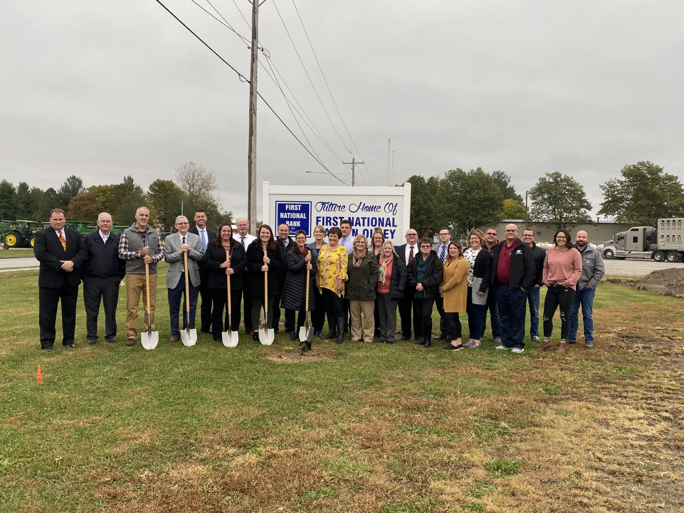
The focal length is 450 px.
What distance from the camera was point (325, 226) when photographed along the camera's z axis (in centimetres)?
926

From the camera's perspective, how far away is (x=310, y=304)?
7.43m

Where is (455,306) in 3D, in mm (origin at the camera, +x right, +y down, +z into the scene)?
(1732, 758, 6859)

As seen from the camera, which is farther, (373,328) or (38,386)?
(373,328)

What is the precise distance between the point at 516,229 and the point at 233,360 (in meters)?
4.55

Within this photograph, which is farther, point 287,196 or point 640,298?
point 640,298

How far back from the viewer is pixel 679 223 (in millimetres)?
33281

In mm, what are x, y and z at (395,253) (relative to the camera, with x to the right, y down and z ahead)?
(901, -57, 7551)

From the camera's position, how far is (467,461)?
3422mm

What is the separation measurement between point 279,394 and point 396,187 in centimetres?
545

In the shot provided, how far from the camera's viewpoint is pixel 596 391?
5.07 metres

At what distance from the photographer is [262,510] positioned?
278cm

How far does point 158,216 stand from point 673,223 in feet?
212

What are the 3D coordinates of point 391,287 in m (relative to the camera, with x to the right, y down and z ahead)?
(0.80, 0.50, 7.29)

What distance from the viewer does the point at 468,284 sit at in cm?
737

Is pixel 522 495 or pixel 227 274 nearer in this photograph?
pixel 522 495

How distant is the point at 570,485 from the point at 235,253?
5569 mm

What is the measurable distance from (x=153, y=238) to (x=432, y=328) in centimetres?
506

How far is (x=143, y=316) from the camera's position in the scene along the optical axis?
9539mm

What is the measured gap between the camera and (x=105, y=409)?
4.30 meters

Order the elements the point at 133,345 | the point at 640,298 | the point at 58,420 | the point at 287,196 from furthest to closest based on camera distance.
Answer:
the point at 640,298 > the point at 287,196 > the point at 133,345 > the point at 58,420

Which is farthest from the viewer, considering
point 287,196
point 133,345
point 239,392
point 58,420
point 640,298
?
point 640,298

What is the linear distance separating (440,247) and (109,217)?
207 inches
